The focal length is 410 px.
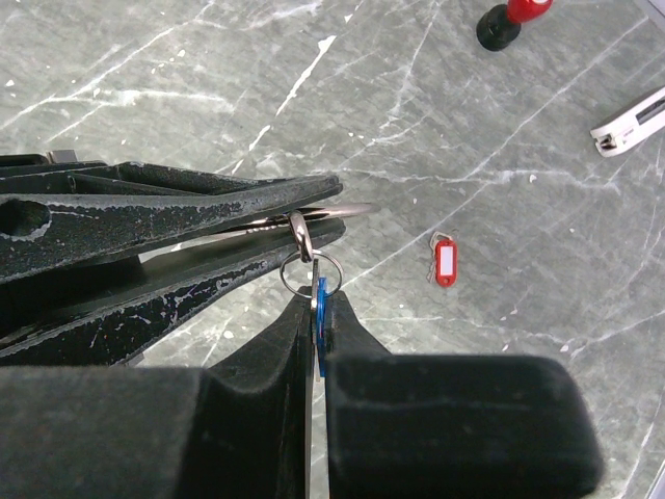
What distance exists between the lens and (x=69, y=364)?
3.65 inches

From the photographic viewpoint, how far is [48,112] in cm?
35.2

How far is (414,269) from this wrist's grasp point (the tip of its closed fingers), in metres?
0.282

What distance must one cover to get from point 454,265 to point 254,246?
0.339 meters

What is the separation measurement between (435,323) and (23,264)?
15.23 inches

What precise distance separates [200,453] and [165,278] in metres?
0.084

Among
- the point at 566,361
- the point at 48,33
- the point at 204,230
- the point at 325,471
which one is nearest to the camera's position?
the point at 325,471

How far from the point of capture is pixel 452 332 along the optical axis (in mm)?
429

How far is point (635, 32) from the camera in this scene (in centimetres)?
47.7

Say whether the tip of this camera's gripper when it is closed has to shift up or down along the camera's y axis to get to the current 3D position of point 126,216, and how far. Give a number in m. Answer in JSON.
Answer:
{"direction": "up", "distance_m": 0.024}

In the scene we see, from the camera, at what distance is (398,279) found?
41.7 centimetres

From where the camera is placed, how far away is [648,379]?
1.580ft

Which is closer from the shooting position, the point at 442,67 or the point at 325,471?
the point at 325,471

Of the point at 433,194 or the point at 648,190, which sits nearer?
the point at 433,194

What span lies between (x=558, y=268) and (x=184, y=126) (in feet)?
1.375

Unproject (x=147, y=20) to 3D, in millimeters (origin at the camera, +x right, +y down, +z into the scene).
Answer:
(-176, -206, 368)

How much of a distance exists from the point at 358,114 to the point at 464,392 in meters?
0.402

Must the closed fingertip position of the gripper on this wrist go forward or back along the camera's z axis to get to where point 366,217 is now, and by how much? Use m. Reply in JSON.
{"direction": "forward", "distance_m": 0.260}

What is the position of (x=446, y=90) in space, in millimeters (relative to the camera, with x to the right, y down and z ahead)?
(111, -163, 428)

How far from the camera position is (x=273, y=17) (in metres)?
0.391

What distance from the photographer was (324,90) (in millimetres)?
401

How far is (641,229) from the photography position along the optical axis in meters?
0.479

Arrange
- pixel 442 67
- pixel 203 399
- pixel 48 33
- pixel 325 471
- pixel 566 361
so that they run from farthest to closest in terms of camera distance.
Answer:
pixel 566 361, pixel 442 67, pixel 48 33, pixel 325 471, pixel 203 399

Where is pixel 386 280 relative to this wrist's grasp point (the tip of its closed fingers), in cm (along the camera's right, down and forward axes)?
(4.9, 1.7, 26.5)

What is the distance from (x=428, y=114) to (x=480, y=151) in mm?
69

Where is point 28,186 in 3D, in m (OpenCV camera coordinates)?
(-0.085, -0.016, 0.110)

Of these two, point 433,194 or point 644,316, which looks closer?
point 433,194
